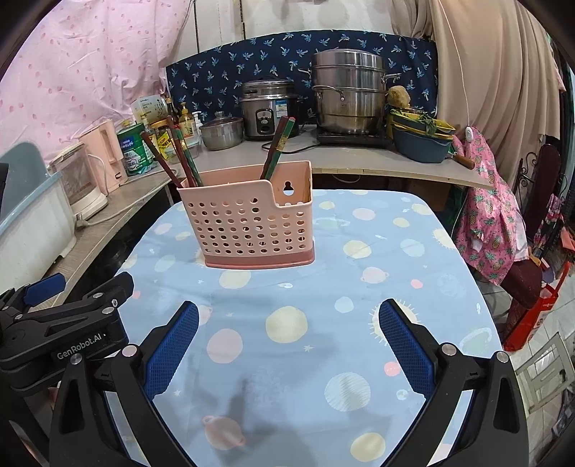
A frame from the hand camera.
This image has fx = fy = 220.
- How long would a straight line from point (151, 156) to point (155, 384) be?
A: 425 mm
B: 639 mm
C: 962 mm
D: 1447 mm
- C
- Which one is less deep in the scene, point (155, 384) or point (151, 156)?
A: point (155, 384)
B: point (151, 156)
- A
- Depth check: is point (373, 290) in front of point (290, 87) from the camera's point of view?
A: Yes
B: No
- A
